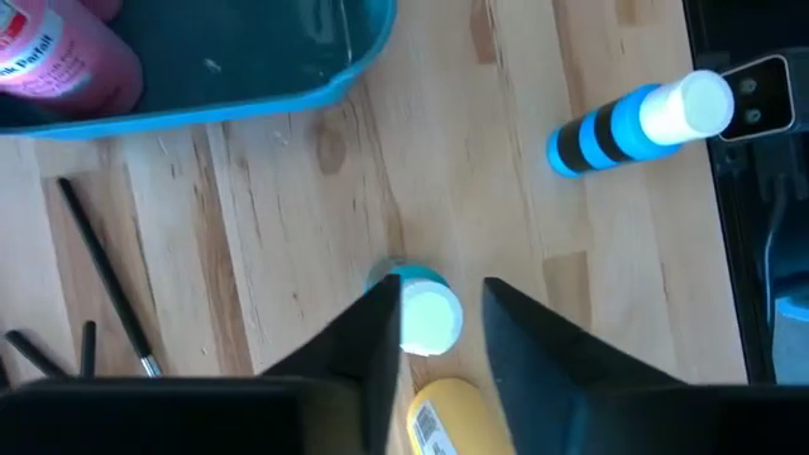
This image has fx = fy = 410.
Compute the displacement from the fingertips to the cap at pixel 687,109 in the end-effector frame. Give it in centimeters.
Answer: 10.2 centimeters to the right, 4.6 centimeters up and 7.3 centimeters forward.
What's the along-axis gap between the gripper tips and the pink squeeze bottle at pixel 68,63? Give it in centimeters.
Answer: Roughly 8.1 centimeters ahead of the tips.
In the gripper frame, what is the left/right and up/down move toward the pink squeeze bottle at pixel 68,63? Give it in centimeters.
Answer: Move the gripper 14.8 centimeters to the left and 6.3 centimeters up.
